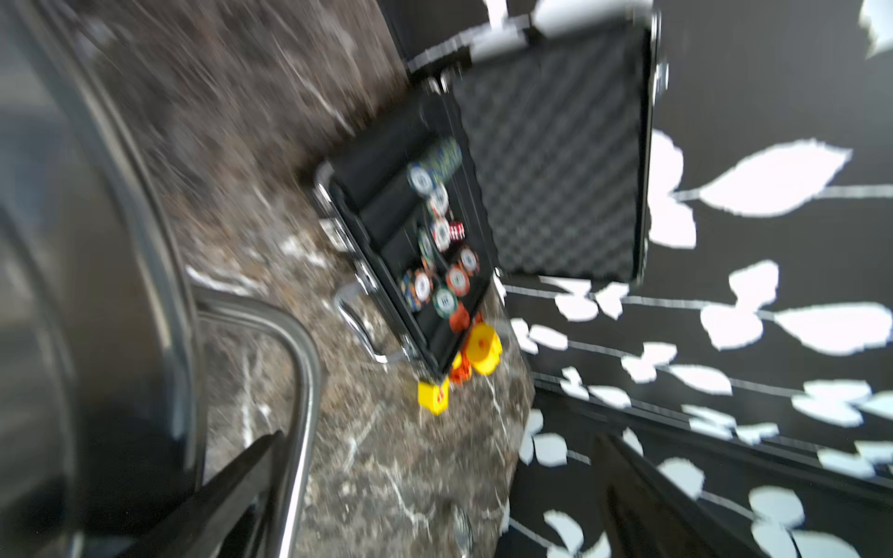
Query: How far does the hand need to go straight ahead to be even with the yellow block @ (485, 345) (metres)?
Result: 0.31 metres
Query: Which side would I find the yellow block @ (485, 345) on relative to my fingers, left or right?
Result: right
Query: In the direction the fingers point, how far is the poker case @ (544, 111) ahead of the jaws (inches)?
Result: 12 inches
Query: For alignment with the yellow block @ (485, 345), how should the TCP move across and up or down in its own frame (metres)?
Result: 0.07 metres right and 0.22 metres down
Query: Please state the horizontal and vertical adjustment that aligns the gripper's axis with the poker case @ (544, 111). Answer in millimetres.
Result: 115 millimetres right and 79 millimetres up
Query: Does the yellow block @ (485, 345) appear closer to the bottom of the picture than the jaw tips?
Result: no
